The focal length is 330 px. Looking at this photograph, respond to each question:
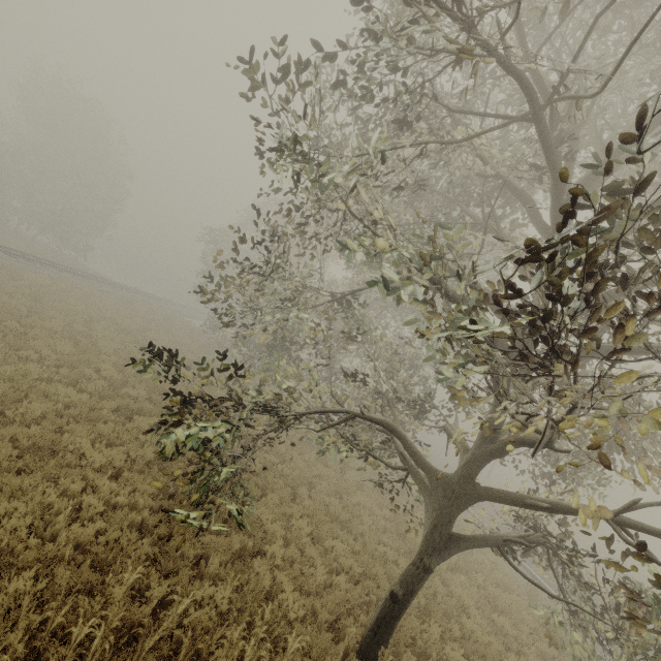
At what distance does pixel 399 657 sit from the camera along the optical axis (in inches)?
240

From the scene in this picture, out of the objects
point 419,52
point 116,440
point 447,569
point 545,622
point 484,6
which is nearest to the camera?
point 484,6

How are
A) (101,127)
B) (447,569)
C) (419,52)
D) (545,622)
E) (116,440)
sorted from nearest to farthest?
(419,52) < (545,622) < (116,440) < (447,569) < (101,127)

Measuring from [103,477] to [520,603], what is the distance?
1267 cm

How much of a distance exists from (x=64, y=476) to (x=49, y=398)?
11.3 ft

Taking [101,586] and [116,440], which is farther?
[116,440]

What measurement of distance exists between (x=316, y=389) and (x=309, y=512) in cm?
430

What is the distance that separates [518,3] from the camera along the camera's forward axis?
277 centimetres

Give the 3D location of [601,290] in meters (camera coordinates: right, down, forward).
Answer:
(1.87, -0.27, 2.29)

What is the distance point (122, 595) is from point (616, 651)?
28.9 feet

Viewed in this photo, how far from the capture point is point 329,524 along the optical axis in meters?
9.77

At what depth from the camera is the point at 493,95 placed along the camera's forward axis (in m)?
9.02

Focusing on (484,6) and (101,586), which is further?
(101,586)

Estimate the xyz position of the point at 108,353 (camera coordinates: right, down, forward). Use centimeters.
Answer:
(-943, 99, 1406)

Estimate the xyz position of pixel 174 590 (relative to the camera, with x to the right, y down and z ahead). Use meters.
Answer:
(-2.48, 4.12, 5.24)

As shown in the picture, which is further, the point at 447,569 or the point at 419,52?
the point at 447,569

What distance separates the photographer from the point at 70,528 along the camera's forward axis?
5281mm

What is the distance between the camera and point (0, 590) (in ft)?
13.0

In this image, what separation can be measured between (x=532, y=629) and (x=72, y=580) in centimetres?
1180

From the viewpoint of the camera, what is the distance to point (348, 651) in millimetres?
5836

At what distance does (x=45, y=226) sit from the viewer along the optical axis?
3366 cm
